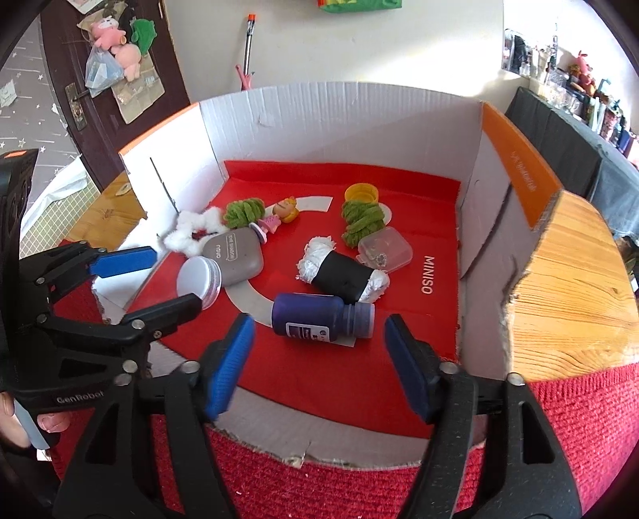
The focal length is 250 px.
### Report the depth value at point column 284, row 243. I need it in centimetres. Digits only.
20.4

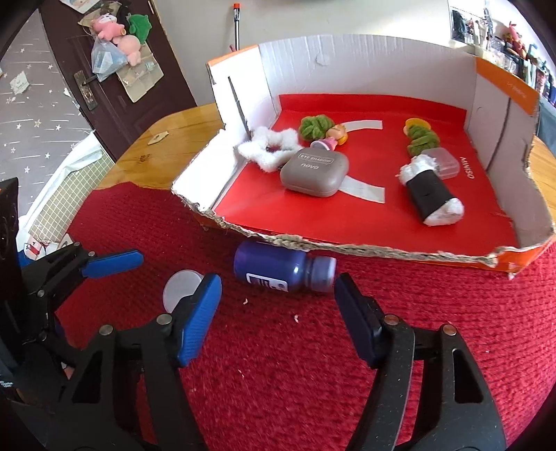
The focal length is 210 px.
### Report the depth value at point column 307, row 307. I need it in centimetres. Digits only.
12.2

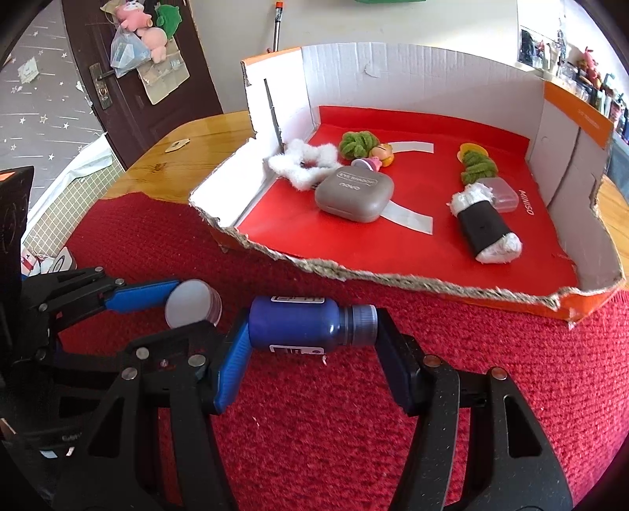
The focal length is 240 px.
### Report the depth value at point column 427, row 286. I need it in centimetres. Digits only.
8.1

